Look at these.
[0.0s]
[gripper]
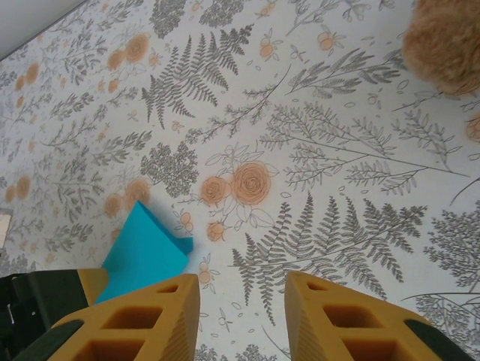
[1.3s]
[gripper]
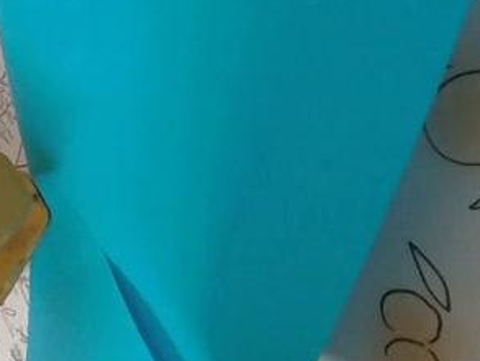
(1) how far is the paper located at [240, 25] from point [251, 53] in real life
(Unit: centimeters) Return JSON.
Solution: {"result_cm": 0.4}
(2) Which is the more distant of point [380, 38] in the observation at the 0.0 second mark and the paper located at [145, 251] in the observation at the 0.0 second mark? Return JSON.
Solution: {"result": "paper located at [145, 251] in the observation at the 0.0 second mark"}
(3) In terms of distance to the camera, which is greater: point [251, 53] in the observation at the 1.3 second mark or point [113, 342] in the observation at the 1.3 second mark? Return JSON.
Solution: {"result": "point [113, 342] in the observation at the 1.3 second mark"}
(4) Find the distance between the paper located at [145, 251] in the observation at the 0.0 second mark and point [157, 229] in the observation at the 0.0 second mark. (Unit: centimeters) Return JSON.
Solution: {"result_cm": 2.8}
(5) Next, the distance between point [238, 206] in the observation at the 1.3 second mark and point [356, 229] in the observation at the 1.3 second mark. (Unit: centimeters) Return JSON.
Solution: {"result_cm": 2.0}
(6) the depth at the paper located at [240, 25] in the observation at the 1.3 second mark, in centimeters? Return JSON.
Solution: {"result_cm": 8.7}
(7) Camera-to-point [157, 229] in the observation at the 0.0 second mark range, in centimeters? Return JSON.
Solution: {"result_cm": 29.9}
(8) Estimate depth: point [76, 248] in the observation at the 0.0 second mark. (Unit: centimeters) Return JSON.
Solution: {"result_cm": 38.1}
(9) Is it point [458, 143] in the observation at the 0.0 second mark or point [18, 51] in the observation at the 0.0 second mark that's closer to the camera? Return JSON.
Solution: {"result": "point [458, 143] in the observation at the 0.0 second mark"}
